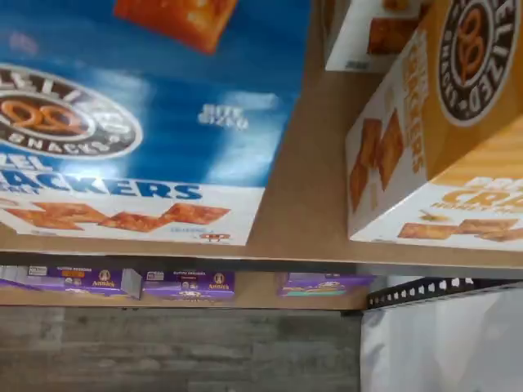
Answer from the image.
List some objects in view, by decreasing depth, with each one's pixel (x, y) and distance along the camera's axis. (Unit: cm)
- purple snack box: [293, 284], 80.8 cm
- purple snack box: [127, 282], 78.9 cm
- purple snack box: [174, 285], 75.3 cm
- yellow cracker box: [437, 148], 19.0 cm
- blue cracker box: [164, 120], 13.9 cm

